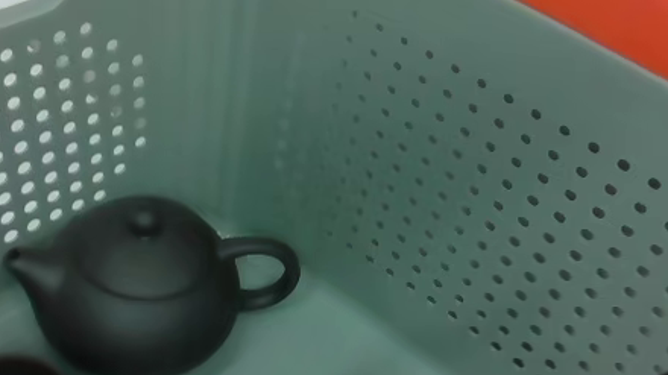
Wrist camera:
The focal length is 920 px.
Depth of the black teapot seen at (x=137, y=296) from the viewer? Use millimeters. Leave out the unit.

329

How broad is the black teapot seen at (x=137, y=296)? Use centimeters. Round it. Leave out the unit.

8

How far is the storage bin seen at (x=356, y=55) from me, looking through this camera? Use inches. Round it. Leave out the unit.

13

